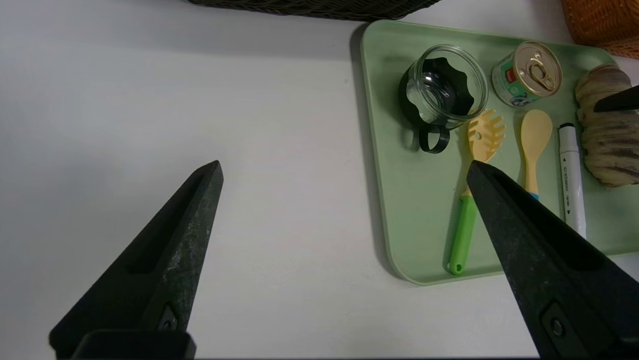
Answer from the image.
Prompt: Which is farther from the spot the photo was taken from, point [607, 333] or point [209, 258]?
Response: It's point [209, 258].

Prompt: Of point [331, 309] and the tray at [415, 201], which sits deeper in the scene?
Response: The tray at [415, 201], I'd say.

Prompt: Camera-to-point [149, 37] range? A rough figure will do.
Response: Its depth is about 28 cm.

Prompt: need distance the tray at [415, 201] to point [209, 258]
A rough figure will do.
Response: Close to 19 cm.

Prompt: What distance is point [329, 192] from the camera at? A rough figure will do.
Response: Point [329, 192] sits about 30 cm away.

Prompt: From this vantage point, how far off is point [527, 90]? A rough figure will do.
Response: Looks like 35 cm.

